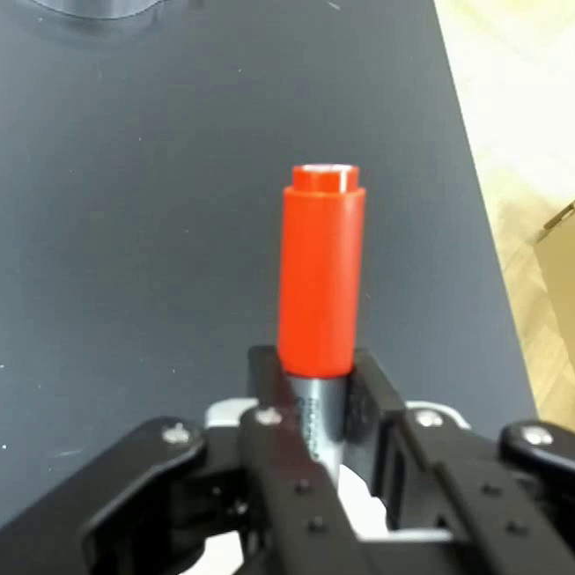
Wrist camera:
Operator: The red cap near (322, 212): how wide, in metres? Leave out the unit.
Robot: 0.018
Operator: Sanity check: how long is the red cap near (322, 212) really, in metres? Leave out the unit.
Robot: 0.050
